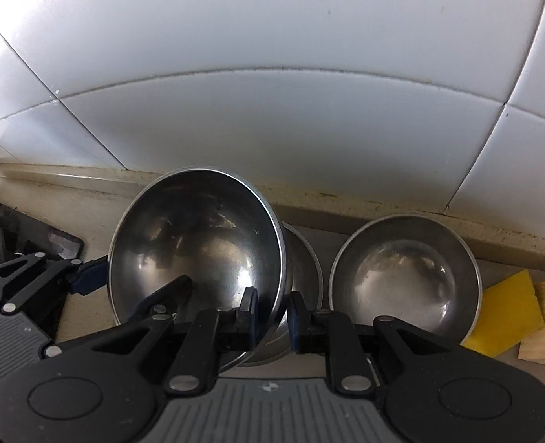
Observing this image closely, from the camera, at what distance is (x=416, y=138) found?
0.146 m

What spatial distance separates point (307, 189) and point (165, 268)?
13.1 centimetres

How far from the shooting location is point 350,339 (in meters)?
0.077

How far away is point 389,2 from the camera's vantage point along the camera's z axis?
0.264ft

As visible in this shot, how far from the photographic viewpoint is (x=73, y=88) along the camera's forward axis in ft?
0.564

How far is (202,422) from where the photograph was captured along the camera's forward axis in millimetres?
43

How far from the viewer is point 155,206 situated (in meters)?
0.161

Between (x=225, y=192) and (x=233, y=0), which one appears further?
(x=225, y=192)

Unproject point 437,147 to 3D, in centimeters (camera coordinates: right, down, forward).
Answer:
(9.6, -4.3, 14.6)

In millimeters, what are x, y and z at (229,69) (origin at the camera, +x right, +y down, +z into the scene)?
(-22, -81, 138)

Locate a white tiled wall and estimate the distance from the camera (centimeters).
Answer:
(267, 54), 12.4 centimeters

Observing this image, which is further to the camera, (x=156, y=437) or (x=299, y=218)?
(x=299, y=218)

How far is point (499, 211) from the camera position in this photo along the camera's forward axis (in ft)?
0.571

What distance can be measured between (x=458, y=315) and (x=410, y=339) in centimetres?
14.2

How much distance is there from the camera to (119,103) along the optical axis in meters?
0.183

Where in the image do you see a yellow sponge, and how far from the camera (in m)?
[505,313], 0.166 m

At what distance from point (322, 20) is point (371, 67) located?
32 millimetres

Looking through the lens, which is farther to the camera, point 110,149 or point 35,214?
point 35,214

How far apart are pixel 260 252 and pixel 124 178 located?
8.87 inches
